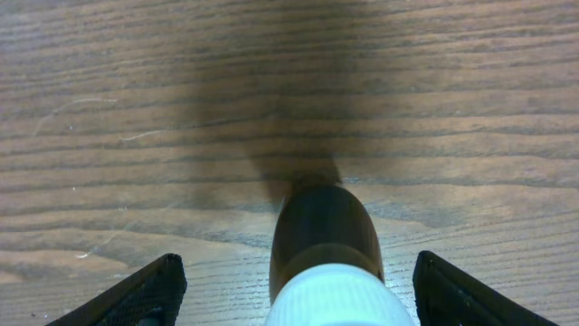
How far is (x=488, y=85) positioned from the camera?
5.82 inches

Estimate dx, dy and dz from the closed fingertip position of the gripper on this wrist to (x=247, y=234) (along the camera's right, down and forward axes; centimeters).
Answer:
(-2.3, 0.4, 6.1)

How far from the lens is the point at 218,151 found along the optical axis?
0.506 feet

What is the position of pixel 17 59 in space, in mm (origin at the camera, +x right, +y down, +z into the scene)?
(-147, -56, 156)

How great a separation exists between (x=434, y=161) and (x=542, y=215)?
62mm

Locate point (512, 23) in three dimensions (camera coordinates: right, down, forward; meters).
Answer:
(0.110, -0.070, 0.146)

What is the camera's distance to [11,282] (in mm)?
162

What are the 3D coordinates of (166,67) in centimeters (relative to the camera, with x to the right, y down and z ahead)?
(-6.6, -5.0, 15.3)

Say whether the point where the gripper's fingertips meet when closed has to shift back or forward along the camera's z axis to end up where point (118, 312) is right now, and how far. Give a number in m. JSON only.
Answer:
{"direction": "back", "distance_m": 0.032}

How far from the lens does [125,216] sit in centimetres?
15.8

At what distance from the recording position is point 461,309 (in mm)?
69

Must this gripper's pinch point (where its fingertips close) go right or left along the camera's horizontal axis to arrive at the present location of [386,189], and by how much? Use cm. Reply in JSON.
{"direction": "right", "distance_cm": 5.0}

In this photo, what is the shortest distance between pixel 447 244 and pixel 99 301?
15.3cm

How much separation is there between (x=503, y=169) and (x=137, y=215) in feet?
0.635

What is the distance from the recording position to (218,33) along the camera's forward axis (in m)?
0.151

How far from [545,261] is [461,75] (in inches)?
4.17

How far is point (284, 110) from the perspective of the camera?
0.499 ft

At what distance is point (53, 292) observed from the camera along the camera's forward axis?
0.529 feet

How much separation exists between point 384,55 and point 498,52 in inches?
2.27

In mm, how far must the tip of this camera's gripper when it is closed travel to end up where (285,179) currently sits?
64

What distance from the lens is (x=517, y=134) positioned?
148 millimetres
